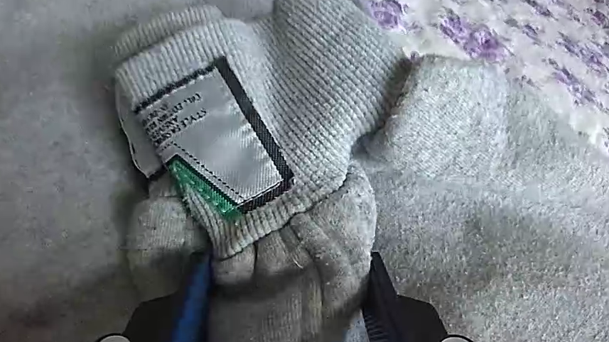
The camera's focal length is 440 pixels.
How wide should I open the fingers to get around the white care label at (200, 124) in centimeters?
3 cm.
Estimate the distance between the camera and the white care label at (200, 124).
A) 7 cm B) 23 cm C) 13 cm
C
